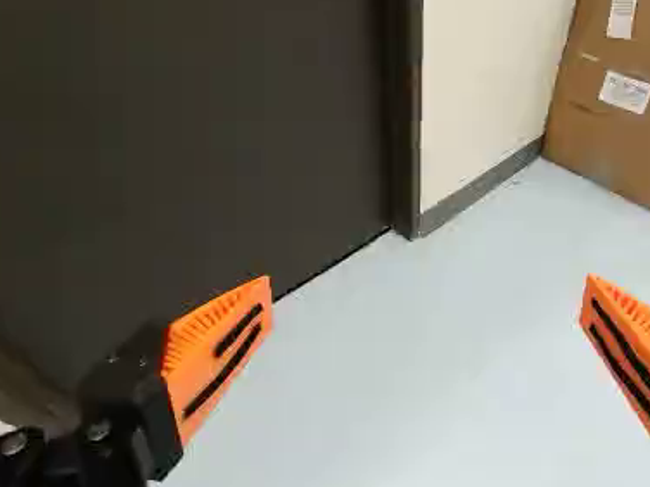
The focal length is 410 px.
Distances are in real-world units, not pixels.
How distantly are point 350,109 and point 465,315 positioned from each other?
0.577 m

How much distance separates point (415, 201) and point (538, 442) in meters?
0.633

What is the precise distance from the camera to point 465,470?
2.605 feet

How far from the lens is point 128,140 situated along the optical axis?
0.727 meters

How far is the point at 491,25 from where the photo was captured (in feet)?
3.021

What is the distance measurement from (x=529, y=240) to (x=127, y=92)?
1.029 metres

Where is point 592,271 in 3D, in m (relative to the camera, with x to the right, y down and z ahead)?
(0.729, 0.085, 1.025)

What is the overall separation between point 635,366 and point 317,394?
87.1cm

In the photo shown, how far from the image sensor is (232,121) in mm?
799

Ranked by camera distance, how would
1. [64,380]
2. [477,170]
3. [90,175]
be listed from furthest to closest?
[477,170] → [64,380] → [90,175]

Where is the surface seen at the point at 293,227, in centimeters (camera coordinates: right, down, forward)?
(-7.2, -4.4, 103.6)

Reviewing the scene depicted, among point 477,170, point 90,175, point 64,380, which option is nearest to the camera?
point 90,175

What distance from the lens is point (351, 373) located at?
0.961 m

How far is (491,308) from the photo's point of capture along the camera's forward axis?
1007mm

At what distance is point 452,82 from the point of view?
0.956 meters

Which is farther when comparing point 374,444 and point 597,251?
point 597,251

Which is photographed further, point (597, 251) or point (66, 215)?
point (597, 251)

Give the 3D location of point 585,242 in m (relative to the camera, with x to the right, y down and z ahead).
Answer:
(0.762, 0.004, 1.095)

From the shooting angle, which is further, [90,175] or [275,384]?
[275,384]

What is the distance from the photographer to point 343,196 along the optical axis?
3.543 ft

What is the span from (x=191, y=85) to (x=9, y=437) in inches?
27.12

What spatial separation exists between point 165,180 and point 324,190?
1.185ft

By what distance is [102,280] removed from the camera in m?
0.846
